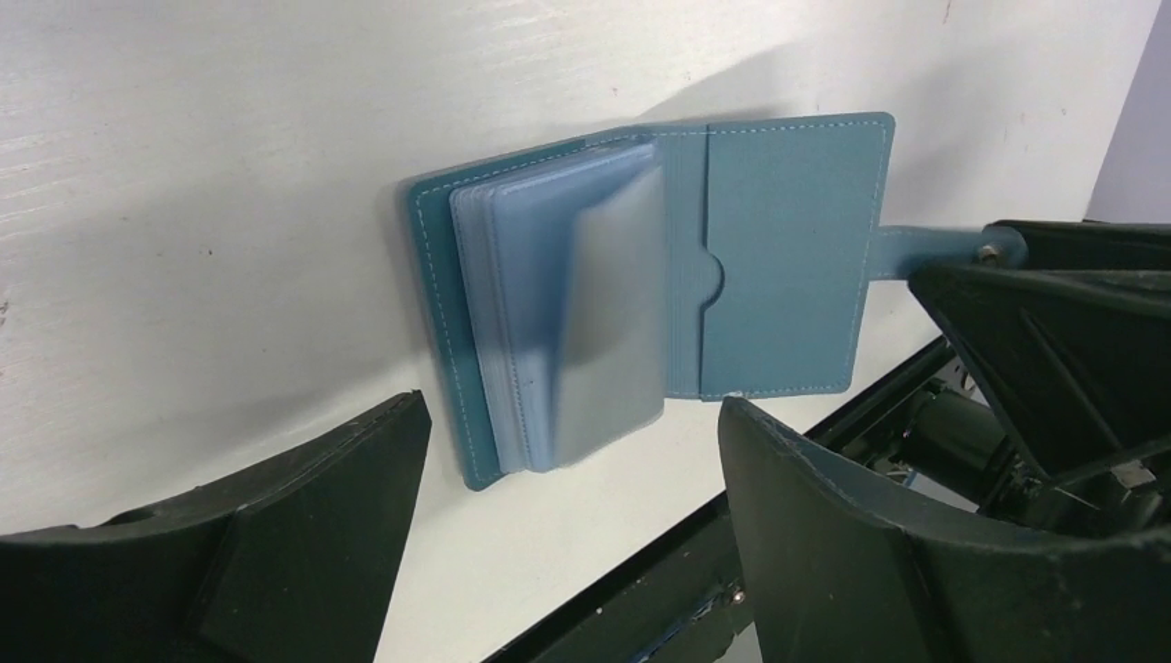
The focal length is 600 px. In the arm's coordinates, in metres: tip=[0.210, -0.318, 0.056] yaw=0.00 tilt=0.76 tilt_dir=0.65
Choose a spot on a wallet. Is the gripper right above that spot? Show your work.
Wallet: at (652, 258)
Where the gripper would land: (515, 359)
Offset right in the image ≈ 0.049 m
Offset up in the image ≈ 0.021 m
Image right, in the arm's axes = (cos(yaw), sin(yaw)) = (cos(0.00), sin(0.00)) = (1.000, 0.000)
Image up, in the arm's axes = (-sin(yaw), cos(yaw)) = (0.000, 1.000)
Move = offset right × image right + offset up × image up = 0.049 × (1.000, 0.000) + 0.021 × (0.000, 1.000) = (0.049, 0.021) m
Goal = tip + move = (0.210, -0.318) + (0.049, 0.021) = (0.259, -0.297) m
Distance to move = √(0.049² + 0.021²) = 0.053 m
Lined up (within 0.02 m)? 0.053 ≥ 0.02, so no
